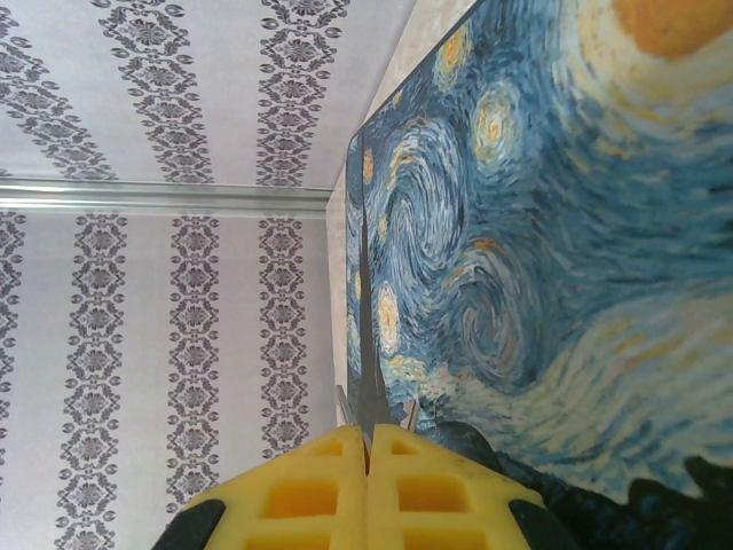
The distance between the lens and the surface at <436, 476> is 0.071m.
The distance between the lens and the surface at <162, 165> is 0.633m.
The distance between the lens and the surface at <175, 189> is 0.692m.
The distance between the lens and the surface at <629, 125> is 0.062m.
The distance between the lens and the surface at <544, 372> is 0.077m.
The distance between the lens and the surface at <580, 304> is 0.070m.
